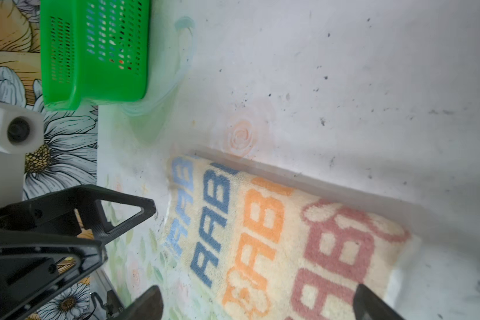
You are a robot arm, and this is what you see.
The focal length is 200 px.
Prompt: Does the green basket located at x=93, y=33 come before or after the image centre in a right-to-left scan?
Response: after

Prompt: Drag the green basket located at x=93, y=33 horizontally toward the nearest side edge of the frame. Which of its sides is at the back, left or right?
Response: right

